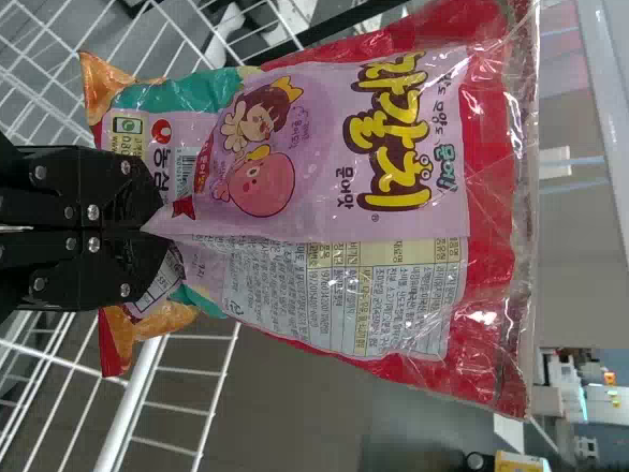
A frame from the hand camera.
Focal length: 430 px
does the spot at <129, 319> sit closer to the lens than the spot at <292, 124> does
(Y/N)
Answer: N.
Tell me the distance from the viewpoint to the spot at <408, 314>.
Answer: Approximately 6.1 in.
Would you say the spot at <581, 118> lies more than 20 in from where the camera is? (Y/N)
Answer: Y.
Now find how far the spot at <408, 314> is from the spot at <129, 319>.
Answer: Straight line: 4.9 in.
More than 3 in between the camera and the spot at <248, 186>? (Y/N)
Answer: Y.
